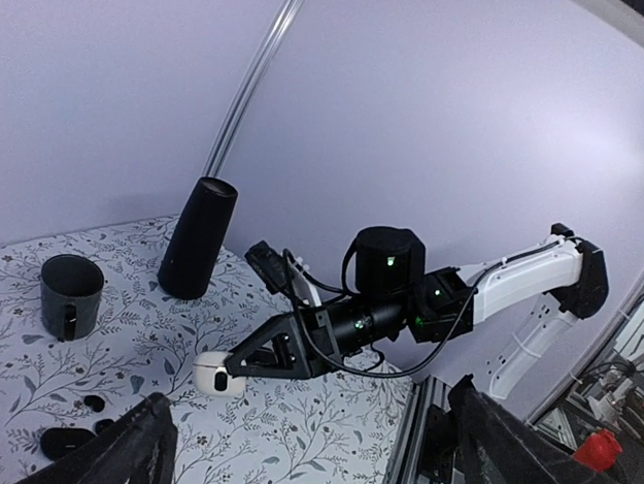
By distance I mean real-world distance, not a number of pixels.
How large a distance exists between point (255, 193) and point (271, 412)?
539 mm

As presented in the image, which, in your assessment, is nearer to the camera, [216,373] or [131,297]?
[216,373]

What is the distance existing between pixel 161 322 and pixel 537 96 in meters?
0.823

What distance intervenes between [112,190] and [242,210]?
338mm

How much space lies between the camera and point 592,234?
58.4 cm

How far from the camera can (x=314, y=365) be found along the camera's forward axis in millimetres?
318

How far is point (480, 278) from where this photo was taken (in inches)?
15.21

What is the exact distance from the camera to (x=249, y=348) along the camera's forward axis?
319 mm

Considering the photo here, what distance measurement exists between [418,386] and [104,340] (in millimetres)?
626

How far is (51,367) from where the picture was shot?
0.332m

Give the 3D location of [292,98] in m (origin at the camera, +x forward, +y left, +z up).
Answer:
(0.781, 0.070, 0.338)

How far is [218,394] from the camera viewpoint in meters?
0.308

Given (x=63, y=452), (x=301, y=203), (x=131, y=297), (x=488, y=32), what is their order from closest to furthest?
(x=63, y=452)
(x=131, y=297)
(x=488, y=32)
(x=301, y=203)

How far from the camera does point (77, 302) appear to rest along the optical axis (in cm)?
35.5

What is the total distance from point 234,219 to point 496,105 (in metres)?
0.676

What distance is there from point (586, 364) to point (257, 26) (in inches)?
42.76

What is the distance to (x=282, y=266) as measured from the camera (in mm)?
349

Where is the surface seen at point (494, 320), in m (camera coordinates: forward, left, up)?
(0.693, -0.375, -0.171)

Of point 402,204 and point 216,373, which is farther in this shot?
point 402,204

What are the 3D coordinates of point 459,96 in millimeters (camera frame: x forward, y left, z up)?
(645, -283, 298)

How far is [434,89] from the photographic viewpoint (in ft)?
2.170

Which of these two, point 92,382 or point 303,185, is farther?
point 303,185

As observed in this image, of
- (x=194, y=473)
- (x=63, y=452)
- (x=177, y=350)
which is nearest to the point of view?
(x=63, y=452)
